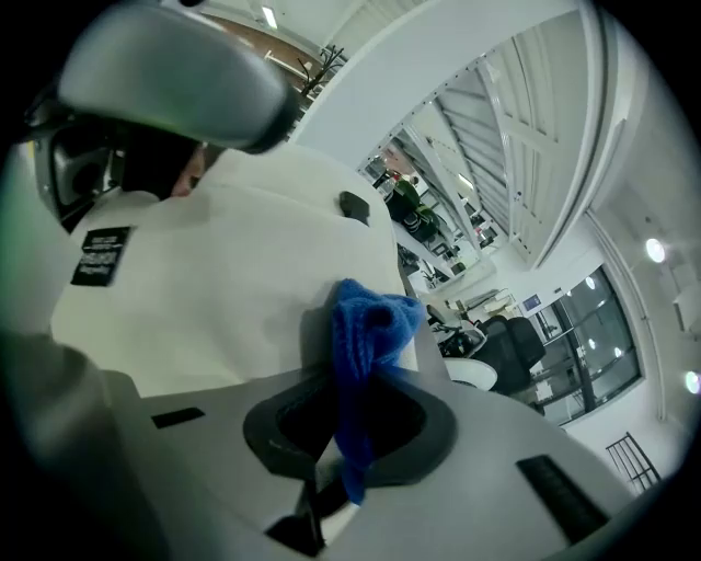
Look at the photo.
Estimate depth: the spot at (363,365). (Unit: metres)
It's about 0.082 metres away.
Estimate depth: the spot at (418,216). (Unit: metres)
It's about 1.169 metres away.
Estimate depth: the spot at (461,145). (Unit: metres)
It's about 0.999 metres away.
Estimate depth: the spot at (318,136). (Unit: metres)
It's about 0.381 metres away.
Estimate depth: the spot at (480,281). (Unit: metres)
It's about 4.223 metres away.
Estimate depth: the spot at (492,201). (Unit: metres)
It's about 1.307 metres away.
